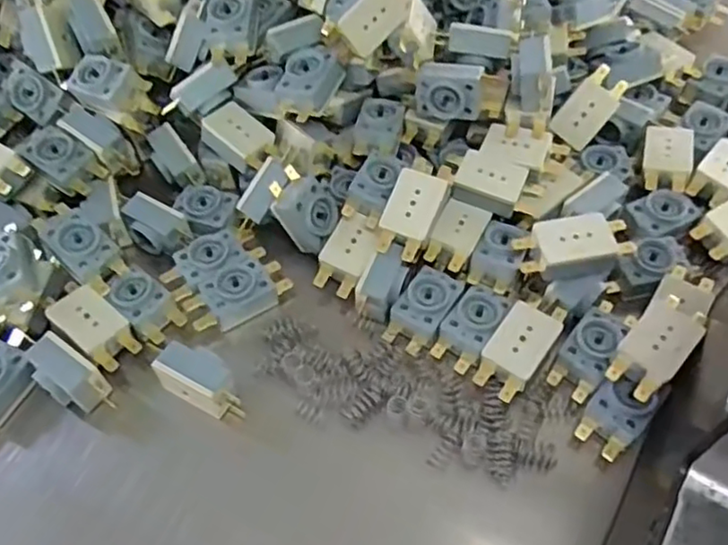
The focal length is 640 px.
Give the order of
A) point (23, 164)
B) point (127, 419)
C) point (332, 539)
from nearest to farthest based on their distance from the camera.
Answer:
point (332, 539)
point (127, 419)
point (23, 164)

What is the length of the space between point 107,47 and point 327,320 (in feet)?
0.701

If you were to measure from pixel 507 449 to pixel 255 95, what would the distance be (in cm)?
25.1

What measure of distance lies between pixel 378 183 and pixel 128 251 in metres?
0.161

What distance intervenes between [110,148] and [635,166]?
31.7 centimetres

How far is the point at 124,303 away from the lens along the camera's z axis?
0.346 meters

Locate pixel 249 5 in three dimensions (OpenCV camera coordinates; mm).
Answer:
(-69, -160, 386)

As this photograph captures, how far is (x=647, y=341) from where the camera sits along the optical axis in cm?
30.3

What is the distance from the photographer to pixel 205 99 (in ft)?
1.287

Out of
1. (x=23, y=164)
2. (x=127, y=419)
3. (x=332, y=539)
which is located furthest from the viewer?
(x=23, y=164)

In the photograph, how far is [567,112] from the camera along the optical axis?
0.396 metres

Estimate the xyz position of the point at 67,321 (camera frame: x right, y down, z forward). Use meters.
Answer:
(-0.153, 0.025, 0.332)

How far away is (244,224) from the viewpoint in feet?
1.263

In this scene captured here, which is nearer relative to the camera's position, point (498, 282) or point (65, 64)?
point (498, 282)

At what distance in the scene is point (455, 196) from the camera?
376 mm

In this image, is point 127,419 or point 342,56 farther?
point 342,56

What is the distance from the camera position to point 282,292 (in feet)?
1.200

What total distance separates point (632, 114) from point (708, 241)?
98 mm

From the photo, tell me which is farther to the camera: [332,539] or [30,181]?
[30,181]

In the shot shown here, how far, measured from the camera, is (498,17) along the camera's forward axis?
399 mm

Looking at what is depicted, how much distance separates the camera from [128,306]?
13.56 inches

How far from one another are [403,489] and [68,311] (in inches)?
7.70

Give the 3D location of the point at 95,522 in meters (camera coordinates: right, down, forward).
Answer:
(-0.124, 0.115, 0.297)
